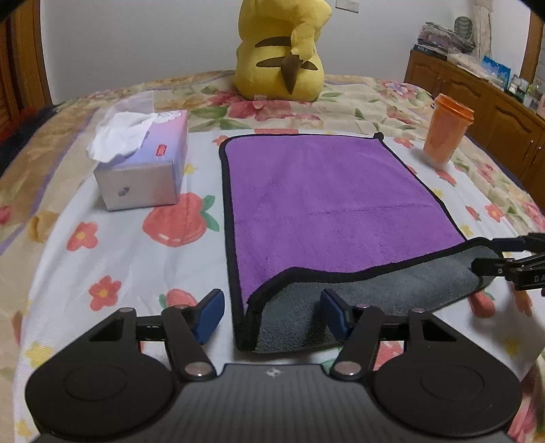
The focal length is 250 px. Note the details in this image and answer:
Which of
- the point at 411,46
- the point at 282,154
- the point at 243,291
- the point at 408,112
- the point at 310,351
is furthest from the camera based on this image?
the point at 411,46

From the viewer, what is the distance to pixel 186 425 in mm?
38

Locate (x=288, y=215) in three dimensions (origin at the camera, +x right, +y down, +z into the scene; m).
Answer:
(0.014, -0.021, 0.262)

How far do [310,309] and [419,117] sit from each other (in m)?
0.841

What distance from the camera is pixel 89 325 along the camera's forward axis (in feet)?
0.514

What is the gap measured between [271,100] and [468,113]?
17.78 inches

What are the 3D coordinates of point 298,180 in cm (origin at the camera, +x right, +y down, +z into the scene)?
(2.9, -6.9, 30.8)

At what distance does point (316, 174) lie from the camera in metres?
0.322

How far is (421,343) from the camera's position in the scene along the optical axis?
6.6 centimetres

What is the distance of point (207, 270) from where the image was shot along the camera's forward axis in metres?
0.211

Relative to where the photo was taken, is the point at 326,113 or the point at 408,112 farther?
the point at 408,112

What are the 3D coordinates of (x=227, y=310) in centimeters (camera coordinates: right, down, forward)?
(-3.7, 5.7, 18.8)

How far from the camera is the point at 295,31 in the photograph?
439 mm

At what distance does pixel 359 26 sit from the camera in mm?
1206

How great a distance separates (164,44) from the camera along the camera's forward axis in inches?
42.45

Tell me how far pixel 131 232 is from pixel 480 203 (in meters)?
0.541

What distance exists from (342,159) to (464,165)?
0.386 metres

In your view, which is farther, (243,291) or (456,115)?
(456,115)

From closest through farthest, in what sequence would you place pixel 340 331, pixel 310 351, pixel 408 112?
1. pixel 340 331
2. pixel 310 351
3. pixel 408 112

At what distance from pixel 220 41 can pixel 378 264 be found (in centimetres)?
157.0

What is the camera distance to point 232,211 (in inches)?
10.26

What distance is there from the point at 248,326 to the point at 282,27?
628mm
